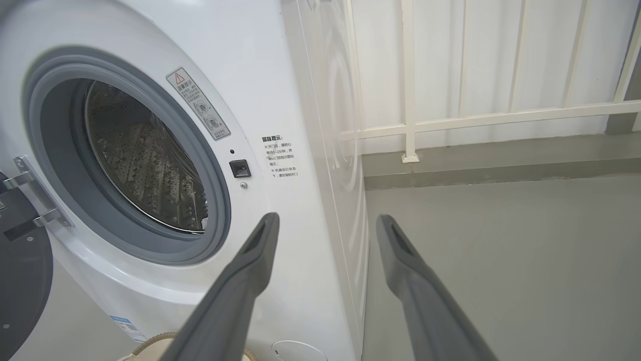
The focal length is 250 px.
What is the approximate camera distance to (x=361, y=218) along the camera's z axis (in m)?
0.567

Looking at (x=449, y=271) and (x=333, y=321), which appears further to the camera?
(x=449, y=271)

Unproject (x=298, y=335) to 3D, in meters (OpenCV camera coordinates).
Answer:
(-0.035, 0.240, 0.375)

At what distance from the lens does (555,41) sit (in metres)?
0.758

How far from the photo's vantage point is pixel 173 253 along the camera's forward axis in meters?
0.387

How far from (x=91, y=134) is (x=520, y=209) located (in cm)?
108.4

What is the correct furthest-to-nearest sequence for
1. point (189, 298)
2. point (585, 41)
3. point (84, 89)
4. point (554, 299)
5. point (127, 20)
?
point (585, 41)
point (554, 299)
point (189, 298)
point (84, 89)
point (127, 20)

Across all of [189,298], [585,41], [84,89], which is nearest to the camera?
[84,89]

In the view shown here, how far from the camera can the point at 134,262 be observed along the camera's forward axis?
416mm

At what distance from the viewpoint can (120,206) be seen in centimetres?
43.4

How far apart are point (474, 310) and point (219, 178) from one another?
0.560 m

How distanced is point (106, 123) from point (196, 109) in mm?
313

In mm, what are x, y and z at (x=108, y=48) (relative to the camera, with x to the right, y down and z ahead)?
(-220, -136, 241)

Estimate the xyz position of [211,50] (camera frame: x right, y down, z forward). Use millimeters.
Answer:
(-96, -112, 210)

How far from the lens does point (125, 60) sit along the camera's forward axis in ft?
0.803

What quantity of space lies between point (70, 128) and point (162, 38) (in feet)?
0.873

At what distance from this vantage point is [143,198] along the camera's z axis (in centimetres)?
49.1

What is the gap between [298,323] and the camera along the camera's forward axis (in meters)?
0.361

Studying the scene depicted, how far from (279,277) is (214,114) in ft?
0.711

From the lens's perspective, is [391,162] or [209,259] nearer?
[209,259]

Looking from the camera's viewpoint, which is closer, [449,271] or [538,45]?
[449,271]

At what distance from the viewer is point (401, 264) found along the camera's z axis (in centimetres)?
7.4

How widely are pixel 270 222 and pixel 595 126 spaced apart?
136.3 cm
